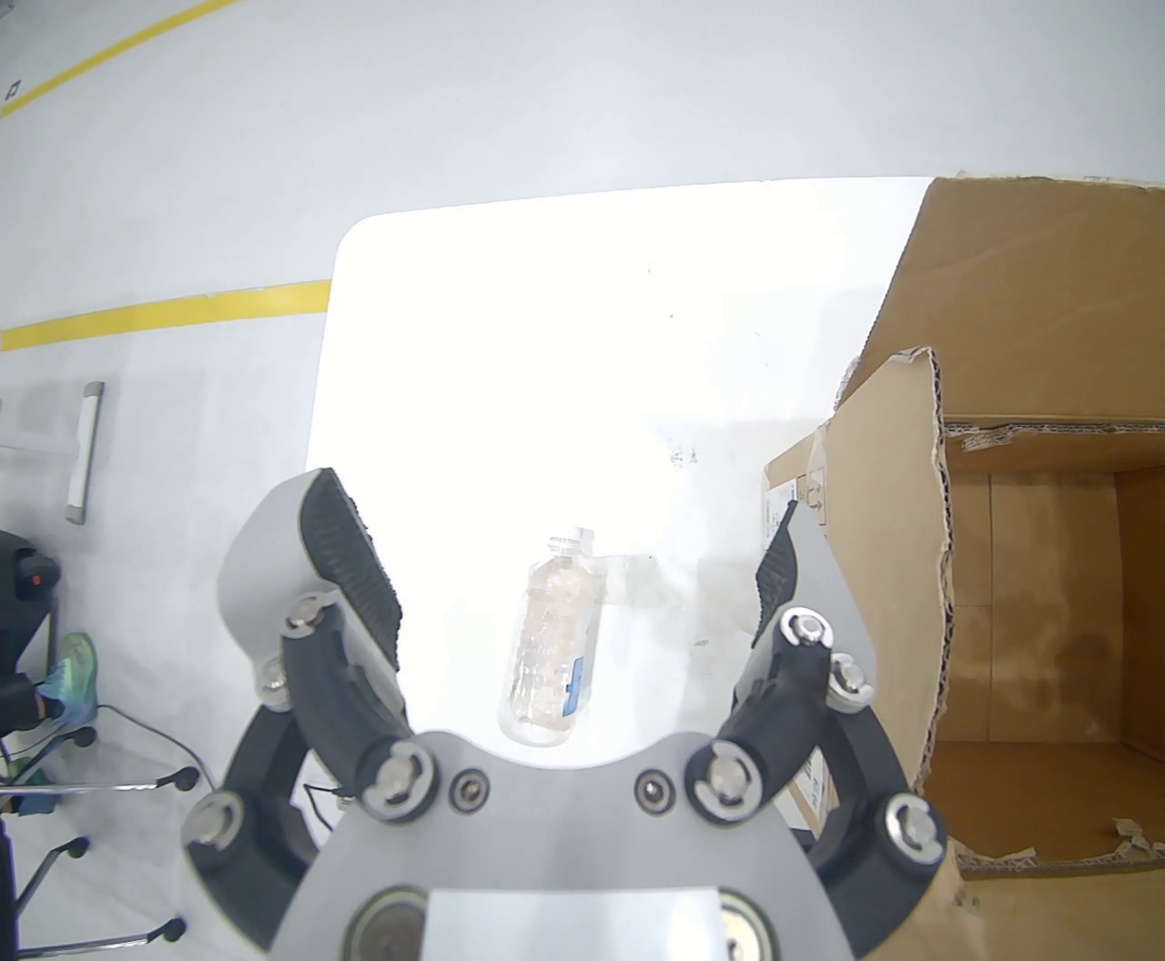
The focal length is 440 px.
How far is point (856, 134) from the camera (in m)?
0.993
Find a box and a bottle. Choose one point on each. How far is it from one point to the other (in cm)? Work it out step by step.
Box: at (1041, 521), depth ≈ 33.4 cm
Bottle: at (543, 682), depth ≈ 40.6 cm
Difference in the image plane ≈ 44.7 cm
Depth difference = 40.6 − 33.4 = 7.2 cm
Straight-line distance = √(difference in the image plane² + depth difference²) = √(44.7² + 7.2²) = 45.3 cm
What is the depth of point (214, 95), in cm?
141.9
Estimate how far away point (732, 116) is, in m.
1.057
